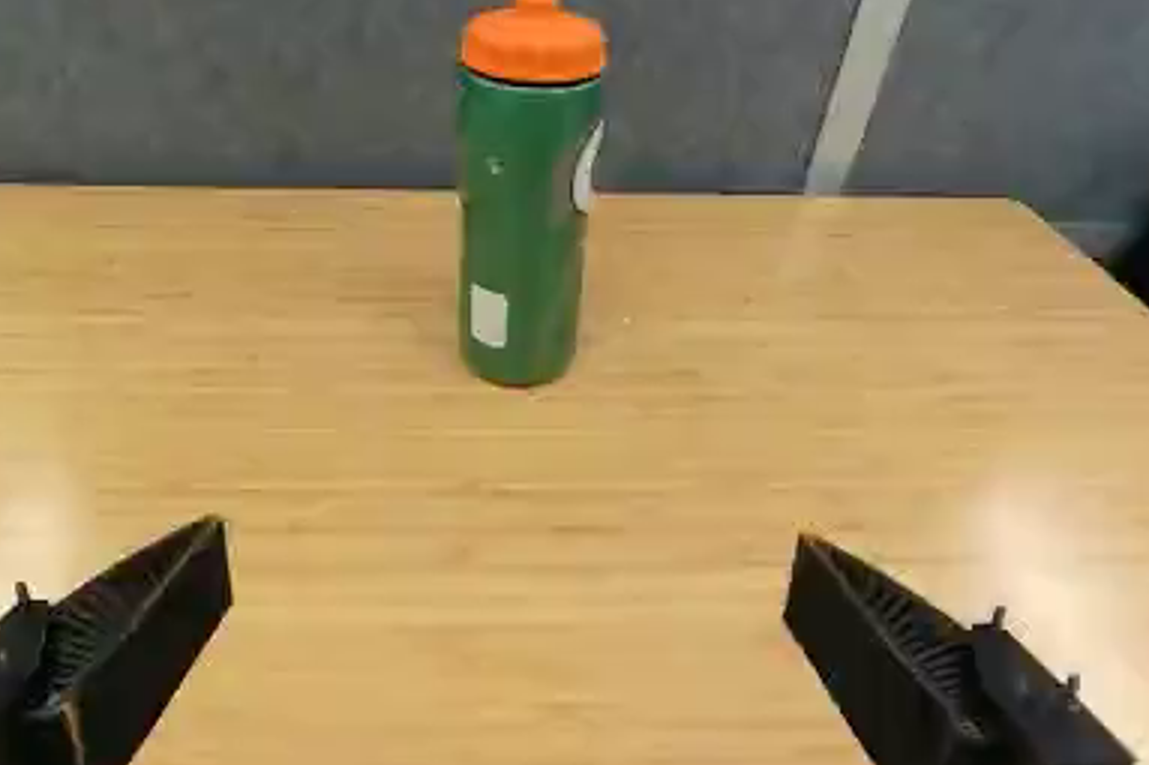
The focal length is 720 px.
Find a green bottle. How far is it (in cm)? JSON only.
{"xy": [517, 220], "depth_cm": 36.5}
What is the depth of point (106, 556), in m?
0.340
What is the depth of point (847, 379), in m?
0.456
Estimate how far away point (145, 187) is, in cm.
62.9
